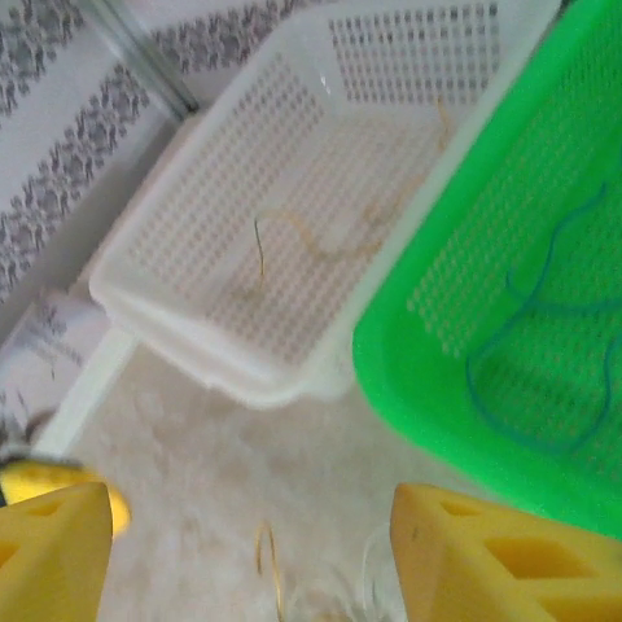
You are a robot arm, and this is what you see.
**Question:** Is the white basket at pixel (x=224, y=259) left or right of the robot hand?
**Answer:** Hmm, left.

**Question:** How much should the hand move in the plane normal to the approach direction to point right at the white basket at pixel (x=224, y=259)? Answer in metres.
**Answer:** Shift 0.023 metres left and 0.097 metres down.

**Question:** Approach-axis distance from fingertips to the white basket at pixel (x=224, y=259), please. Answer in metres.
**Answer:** About 0.410 metres along the axis.

